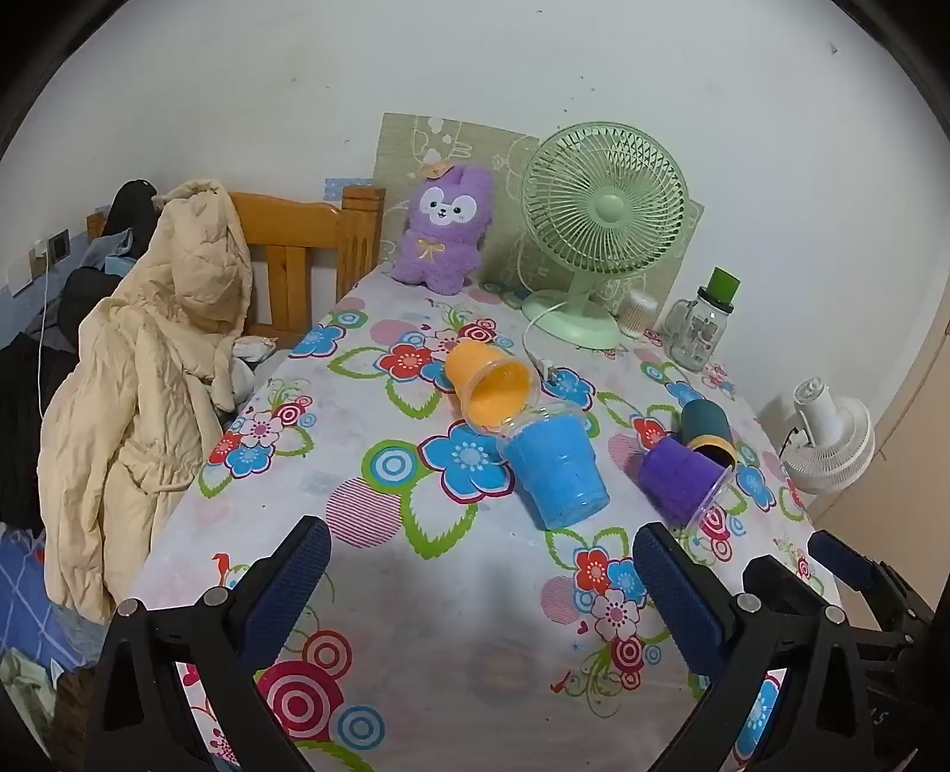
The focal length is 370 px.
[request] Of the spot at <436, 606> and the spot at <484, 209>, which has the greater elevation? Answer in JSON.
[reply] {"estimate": "spot at <484, 209>"}
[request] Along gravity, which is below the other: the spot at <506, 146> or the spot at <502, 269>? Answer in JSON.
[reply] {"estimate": "spot at <502, 269>"}
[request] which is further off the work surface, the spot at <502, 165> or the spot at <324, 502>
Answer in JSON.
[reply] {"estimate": "spot at <502, 165>"}
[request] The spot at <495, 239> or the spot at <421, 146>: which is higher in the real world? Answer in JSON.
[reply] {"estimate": "spot at <421, 146>"}
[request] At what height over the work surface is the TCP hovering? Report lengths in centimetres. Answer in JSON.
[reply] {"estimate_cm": 12.0}
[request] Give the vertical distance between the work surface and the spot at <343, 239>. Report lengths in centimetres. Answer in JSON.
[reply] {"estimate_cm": 4.9}
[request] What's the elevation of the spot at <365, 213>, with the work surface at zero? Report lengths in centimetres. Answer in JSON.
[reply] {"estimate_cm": 10.1}
